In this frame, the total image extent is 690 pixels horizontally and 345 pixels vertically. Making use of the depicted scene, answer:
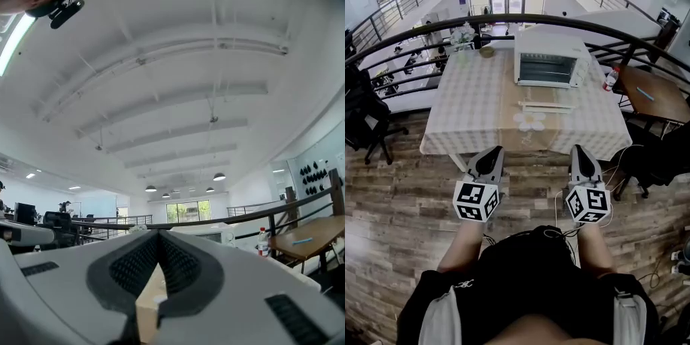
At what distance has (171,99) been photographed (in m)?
2.465

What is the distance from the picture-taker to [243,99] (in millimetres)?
2553

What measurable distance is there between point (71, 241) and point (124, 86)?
115.31 inches

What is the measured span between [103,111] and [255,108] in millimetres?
4346

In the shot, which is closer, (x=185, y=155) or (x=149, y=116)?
(x=149, y=116)

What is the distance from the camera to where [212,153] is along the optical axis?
5.049 m

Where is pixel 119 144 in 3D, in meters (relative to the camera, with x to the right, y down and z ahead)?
(-2.030, -1.085, 3.995)

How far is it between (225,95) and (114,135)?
11.463 ft

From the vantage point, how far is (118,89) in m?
2.007

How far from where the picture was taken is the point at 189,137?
4114mm

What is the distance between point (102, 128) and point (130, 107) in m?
1.040

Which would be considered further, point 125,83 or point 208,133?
point 208,133

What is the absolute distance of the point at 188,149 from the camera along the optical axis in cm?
495.5

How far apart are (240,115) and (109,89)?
12.068 feet

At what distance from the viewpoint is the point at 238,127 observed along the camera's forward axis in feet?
11.961

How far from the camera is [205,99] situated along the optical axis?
2398 mm

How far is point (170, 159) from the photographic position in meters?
5.122

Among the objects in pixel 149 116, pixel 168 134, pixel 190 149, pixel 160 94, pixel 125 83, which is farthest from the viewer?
pixel 190 149

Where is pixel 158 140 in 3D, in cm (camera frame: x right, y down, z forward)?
(-48.9, -111.0, 386.8)

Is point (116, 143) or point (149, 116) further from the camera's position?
point (116, 143)

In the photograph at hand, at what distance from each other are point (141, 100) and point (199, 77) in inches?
55.70

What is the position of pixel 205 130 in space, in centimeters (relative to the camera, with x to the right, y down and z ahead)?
(110.6, -138.8, 360.8)

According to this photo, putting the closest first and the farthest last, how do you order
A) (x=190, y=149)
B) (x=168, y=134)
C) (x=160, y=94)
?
(x=160, y=94) → (x=168, y=134) → (x=190, y=149)
